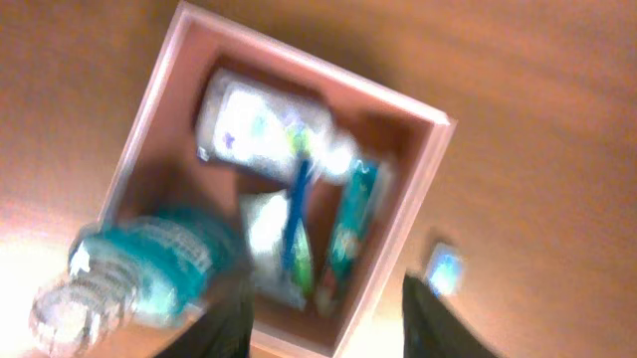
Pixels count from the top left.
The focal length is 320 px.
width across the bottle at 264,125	6.9 cm
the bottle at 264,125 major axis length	13.0 cm
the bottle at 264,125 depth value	25.4 cm
